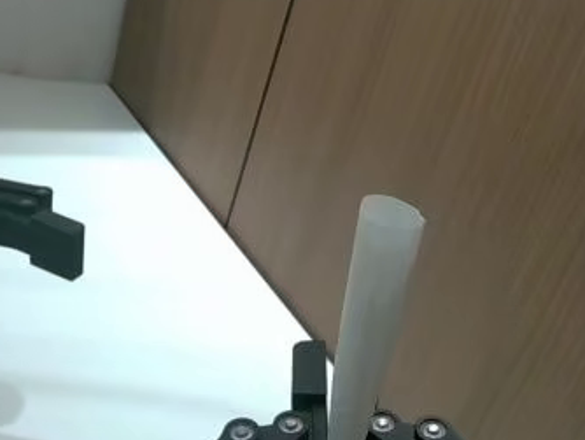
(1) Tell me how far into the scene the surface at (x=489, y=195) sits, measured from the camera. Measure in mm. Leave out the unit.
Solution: 424
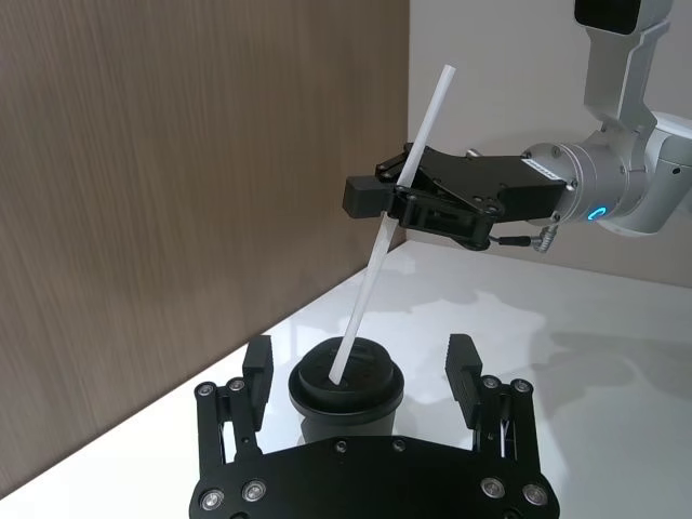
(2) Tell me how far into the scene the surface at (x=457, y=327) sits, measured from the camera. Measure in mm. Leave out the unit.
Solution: 593
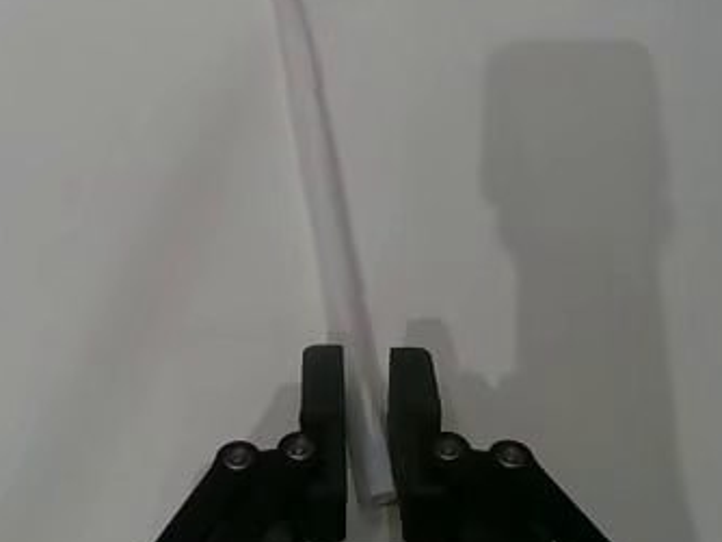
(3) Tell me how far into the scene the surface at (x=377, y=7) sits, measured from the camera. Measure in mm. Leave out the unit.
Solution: 262
